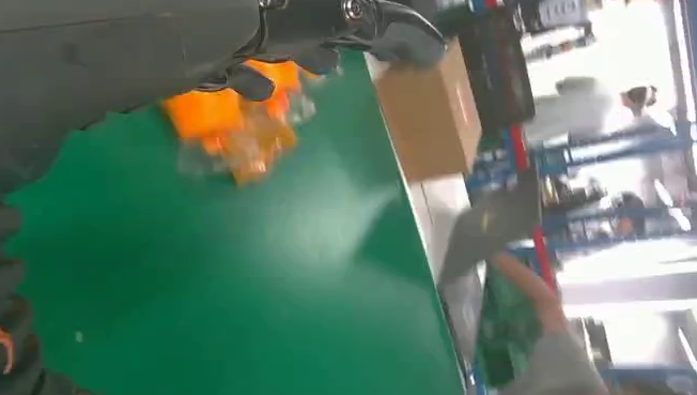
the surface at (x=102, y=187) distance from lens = 309 millimeters
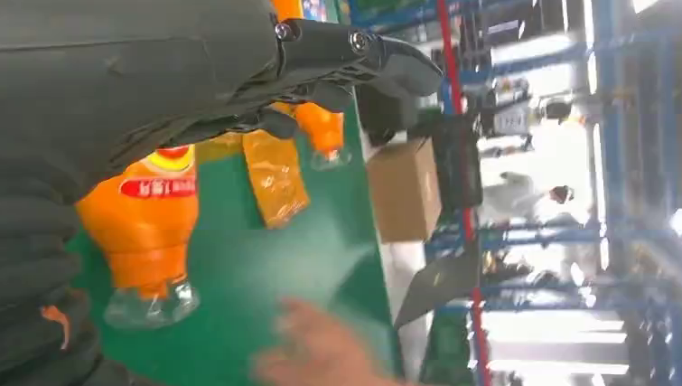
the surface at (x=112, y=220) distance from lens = 249 millimeters
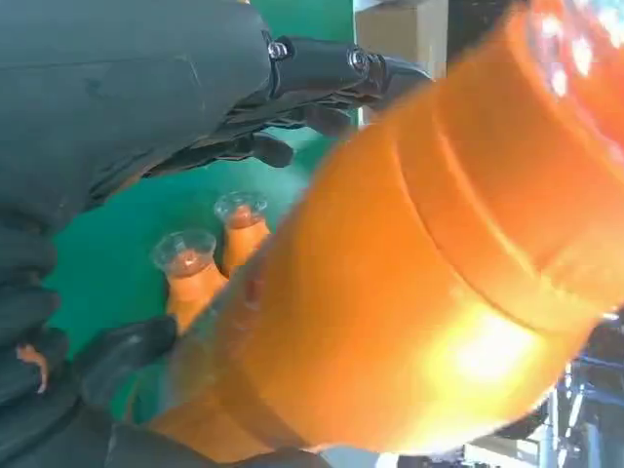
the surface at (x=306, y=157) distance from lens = 741 millimeters
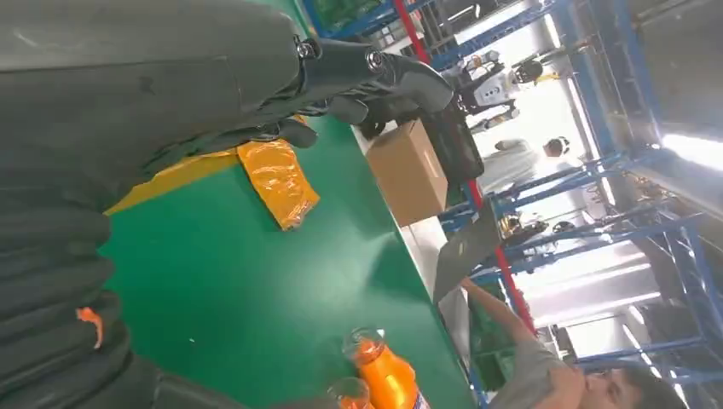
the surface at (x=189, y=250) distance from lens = 341 millimeters
